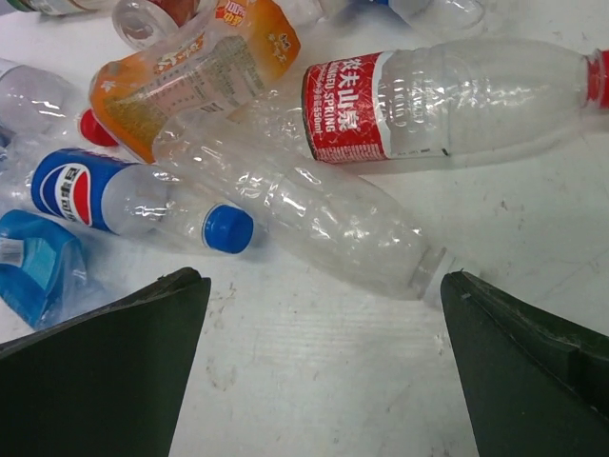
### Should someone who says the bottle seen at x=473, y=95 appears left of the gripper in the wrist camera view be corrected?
Yes.

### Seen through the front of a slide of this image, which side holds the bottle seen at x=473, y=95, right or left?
Right.

